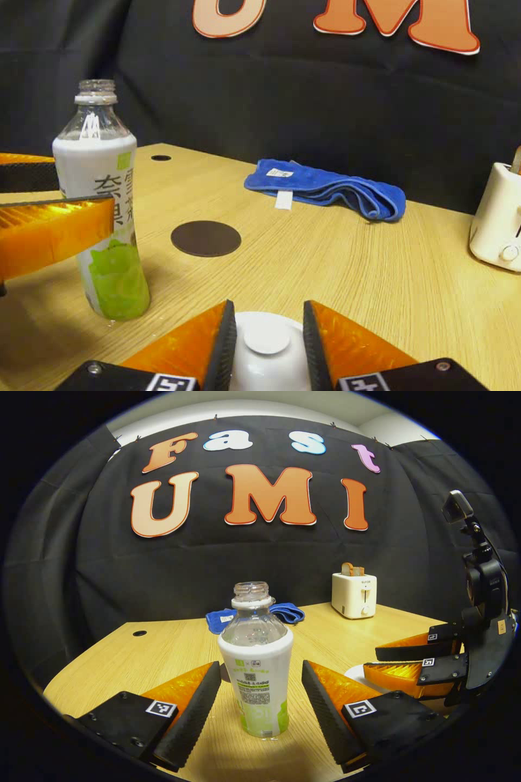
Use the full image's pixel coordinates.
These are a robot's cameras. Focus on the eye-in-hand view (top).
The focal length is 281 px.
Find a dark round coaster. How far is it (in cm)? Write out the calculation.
Location: (205, 238)
Edge pixels: (170, 238), (241, 238)
Size in pixels = 241 − 170 = 71 px
Physical size ≈ 9.3 cm
Distance from the camera = focal length × physical size / size in pixels = 281 × 9.3 / 71 = 36.8 cm
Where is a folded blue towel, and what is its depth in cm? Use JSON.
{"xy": [327, 187], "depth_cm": 51.8}
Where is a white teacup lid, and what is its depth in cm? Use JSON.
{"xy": [267, 359], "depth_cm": 11.1}
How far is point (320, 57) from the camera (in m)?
0.548
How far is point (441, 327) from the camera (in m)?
0.200
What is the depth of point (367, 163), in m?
0.585
